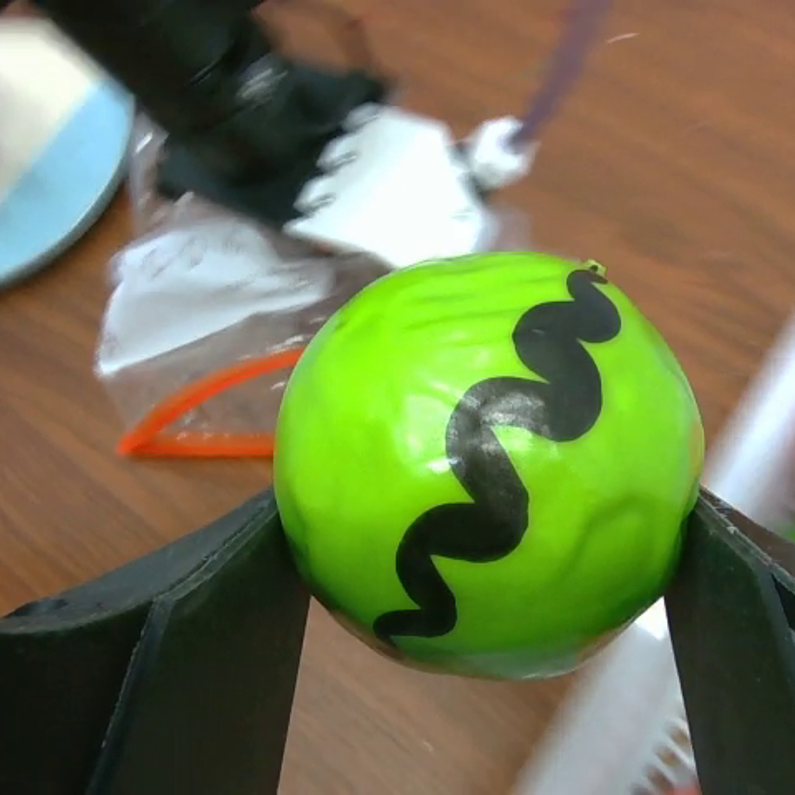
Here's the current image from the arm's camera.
I'm aiming for the round light-blue disc located at column 35, row 183: left or right from here?
left
Where is the bag located at column 226, row 313 left-right relative to the gripper fingers, and how far (cm)?
left by 13.1 cm
What advance is still needed to bring the fingertips level with the round light-blue disc located at column 35, row 183 (cm)?
27.2 cm
